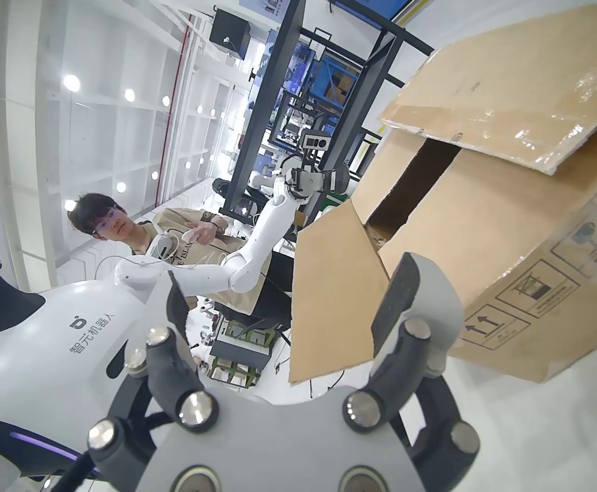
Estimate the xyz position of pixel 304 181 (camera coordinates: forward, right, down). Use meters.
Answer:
(0.487, 0.024, -0.139)

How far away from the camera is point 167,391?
0.207ft

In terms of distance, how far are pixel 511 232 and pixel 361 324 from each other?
0.446 feet

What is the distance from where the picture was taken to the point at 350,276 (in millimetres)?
258

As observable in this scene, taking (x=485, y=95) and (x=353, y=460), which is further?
(x=485, y=95)

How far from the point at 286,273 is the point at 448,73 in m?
0.908

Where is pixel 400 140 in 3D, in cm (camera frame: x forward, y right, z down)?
(29.0, 14.3, -14.2)

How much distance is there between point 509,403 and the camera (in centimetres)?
21.4

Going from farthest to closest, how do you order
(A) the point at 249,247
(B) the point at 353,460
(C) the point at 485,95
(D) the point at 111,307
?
(A) the point at 249,247 → (D) the point at 111,307 → (C) the point at 485,95 → (B) the point at 353,460

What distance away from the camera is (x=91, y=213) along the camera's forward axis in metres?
0.875

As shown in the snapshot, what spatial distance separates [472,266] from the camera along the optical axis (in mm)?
144

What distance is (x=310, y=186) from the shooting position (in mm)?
495

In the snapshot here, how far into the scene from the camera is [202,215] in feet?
3.460

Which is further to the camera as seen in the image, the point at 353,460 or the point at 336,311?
the point at 336,311

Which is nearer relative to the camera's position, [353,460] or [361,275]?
[353,460]

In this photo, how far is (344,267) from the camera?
0.910 feet

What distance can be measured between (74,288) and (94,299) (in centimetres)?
6.1

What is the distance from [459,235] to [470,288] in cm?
4.1

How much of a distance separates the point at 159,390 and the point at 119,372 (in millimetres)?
368

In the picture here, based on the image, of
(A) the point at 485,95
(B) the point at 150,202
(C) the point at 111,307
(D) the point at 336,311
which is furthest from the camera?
(B) the point at 150,202

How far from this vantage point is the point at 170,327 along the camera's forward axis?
0.083 meters

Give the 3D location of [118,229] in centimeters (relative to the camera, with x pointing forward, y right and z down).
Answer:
(92.8, -74.4, -7.2)

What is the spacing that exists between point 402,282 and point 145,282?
58.4cm
